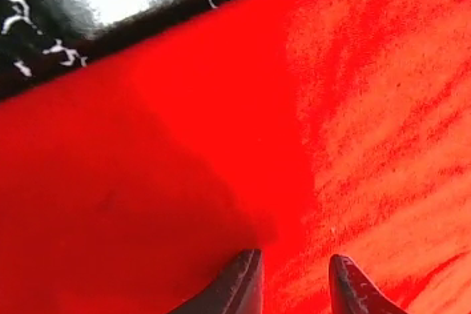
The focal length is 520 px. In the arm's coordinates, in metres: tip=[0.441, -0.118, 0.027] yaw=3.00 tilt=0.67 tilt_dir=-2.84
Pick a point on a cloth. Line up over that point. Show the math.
Cloth: pixel (451, 107)
Where the gripper would land: (277, 249)
Gap right in the picture ≈ 0.070 m
Gap up in the picture ≈ 0.029 m
Picture right, in the arm's axes = (cos(yaw), sin(yaw)) = (cos(3.00), sin(3.00)) = (-0.990, 0.141)
Picture up, in the arm's axes = (-sin(yaw), cos(yaw)) = (-0.141, -0.990)
Move = gap right × picture right + gap up × picture up = 0.070 × (-0.990, 0.141) + 0.029 × (-0.141, -0.990) = (-0.073, -0.019) m
New position = tip + move = (0.441, -0.118) + (-0.073, -0.019) = (0.368, -0.137) m
Length of the move = √((-0.073)² + (-0.019)²) = 0.075 m
Lined up to begin with (within 0.02 m)? 0.075 ≥ 0.02, so no
